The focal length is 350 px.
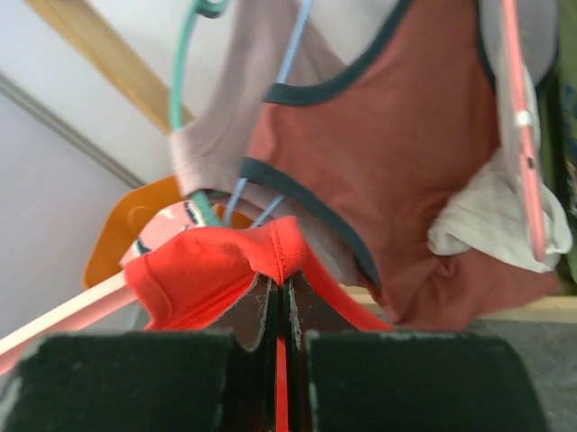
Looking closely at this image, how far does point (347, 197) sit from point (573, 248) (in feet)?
0.899

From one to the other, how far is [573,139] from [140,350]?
0.430m

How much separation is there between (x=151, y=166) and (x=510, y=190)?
837mm

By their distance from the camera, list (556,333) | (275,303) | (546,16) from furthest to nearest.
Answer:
(556,333)
(546,16)
(275,303)

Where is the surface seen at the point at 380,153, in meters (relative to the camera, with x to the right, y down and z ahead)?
(0.099, -0.067, 0.372)

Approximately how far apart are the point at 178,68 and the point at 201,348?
0.270 metres

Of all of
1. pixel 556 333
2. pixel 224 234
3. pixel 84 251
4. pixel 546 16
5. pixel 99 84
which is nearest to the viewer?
pixel 224 234

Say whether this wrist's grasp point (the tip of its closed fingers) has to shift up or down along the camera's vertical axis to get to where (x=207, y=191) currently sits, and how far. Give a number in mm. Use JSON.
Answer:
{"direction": "up", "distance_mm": 40}

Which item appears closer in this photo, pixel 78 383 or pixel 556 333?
pixel 78 383

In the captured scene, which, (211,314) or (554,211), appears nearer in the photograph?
(211,314)

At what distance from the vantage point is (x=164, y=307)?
146mm

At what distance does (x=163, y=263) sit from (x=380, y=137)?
277 millimetres

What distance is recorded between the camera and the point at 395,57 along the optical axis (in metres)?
0.322

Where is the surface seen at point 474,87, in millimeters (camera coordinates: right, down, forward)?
(225, -155, 419)

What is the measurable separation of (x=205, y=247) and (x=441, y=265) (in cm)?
40.1

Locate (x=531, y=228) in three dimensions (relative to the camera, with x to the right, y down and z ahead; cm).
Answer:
(12.4, 0.6, 17.7)

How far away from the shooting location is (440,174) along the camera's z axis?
46.8cm

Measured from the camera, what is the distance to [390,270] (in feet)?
1.328

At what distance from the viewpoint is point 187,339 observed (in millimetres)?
35

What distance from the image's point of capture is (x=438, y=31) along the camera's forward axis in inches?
13.58

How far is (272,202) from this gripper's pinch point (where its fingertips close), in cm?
15.6

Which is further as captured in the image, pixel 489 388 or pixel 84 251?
pixel 84 251

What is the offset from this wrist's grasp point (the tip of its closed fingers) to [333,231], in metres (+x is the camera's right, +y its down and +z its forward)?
(0.049, -0.005, 0.213)

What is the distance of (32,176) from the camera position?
0.797 metres

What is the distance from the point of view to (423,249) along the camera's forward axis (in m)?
0.483

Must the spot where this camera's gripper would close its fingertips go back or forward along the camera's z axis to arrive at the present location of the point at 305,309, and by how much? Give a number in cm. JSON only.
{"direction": "back", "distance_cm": 5.8}

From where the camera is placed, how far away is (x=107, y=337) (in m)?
0.035
